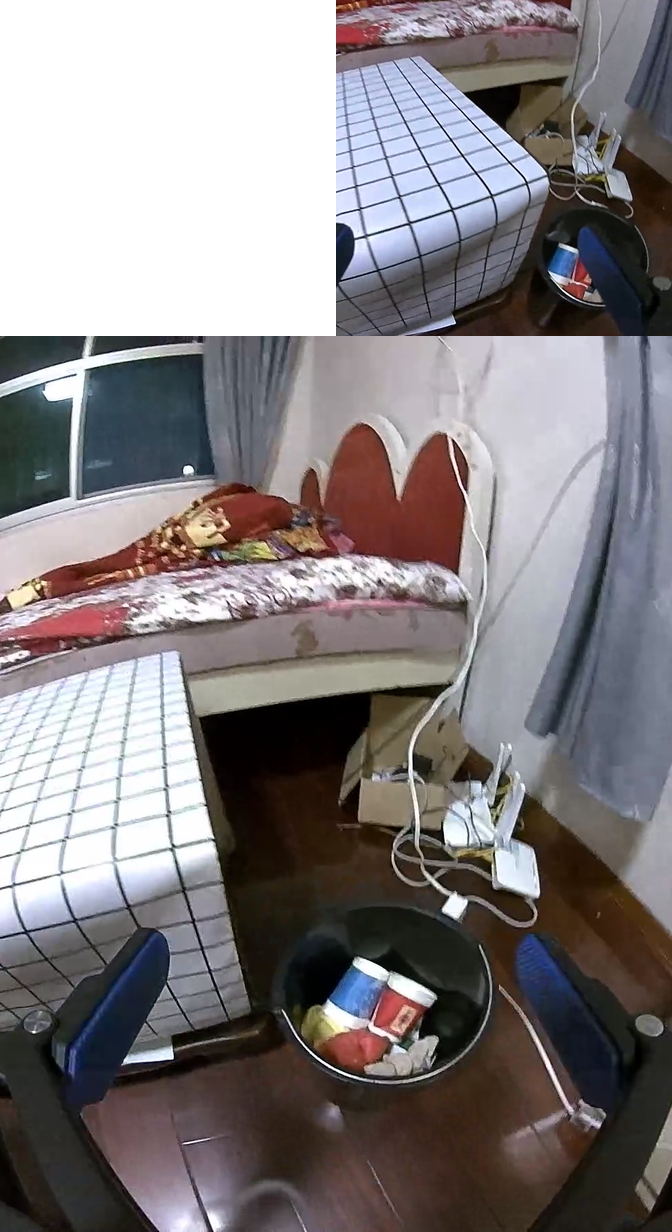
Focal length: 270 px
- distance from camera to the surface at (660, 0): 574 mm
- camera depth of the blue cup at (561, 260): 562 mm
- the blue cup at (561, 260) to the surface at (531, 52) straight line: 725 mm
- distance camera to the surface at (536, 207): 335 mm
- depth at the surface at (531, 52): 931 mm
